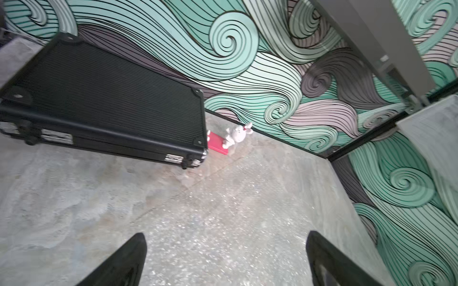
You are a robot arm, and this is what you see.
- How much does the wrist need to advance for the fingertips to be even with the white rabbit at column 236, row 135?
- It's 12.0 in.
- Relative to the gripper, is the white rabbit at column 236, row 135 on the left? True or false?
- False.
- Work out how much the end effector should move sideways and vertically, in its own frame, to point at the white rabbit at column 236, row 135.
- Move 1.0 in right and 2.8 in down.
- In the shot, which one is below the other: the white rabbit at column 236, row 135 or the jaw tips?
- In the shot, the jaw tips are below the white rabbit at column 236, row 135.
